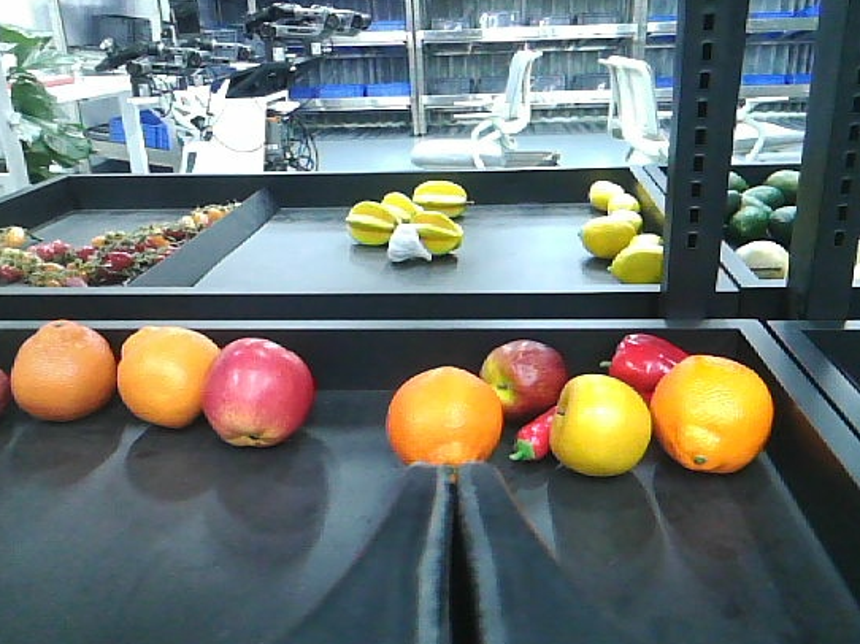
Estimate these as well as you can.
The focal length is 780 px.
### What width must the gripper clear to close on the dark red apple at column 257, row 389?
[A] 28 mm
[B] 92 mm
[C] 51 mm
B

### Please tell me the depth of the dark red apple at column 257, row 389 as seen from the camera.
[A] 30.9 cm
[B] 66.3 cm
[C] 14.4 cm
B

